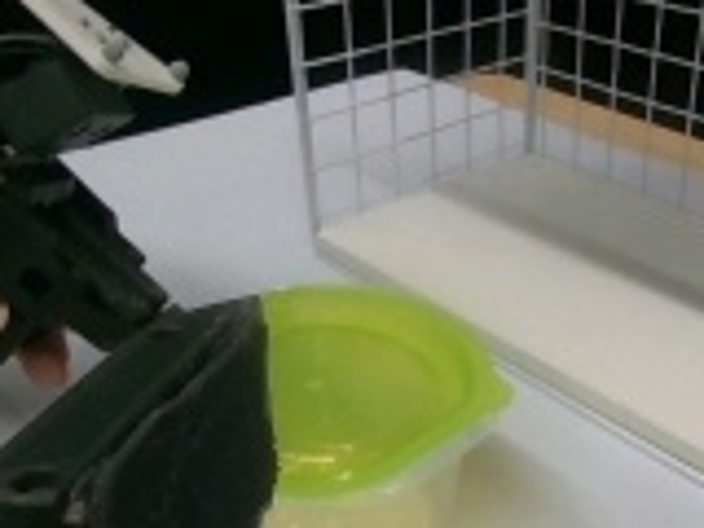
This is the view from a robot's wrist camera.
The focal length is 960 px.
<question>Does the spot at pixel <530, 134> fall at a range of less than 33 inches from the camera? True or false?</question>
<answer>true</answer>
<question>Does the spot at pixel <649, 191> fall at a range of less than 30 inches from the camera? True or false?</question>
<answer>true</answer>
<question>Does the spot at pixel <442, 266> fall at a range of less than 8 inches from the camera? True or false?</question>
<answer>false</answer>
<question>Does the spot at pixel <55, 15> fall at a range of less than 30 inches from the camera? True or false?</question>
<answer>true</answer>
